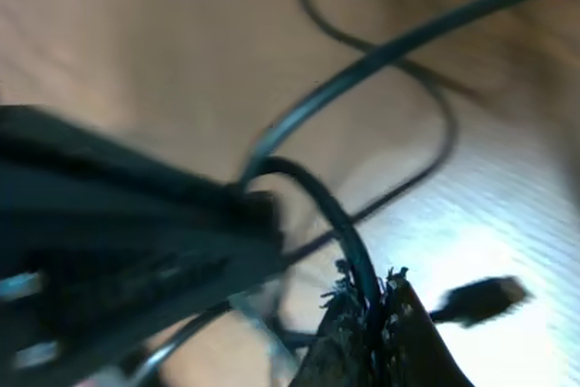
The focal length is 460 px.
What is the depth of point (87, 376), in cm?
11.9
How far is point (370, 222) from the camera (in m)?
0.283
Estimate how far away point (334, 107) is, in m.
0.295
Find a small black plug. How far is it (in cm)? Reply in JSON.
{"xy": [485, 303], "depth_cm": 24.4}
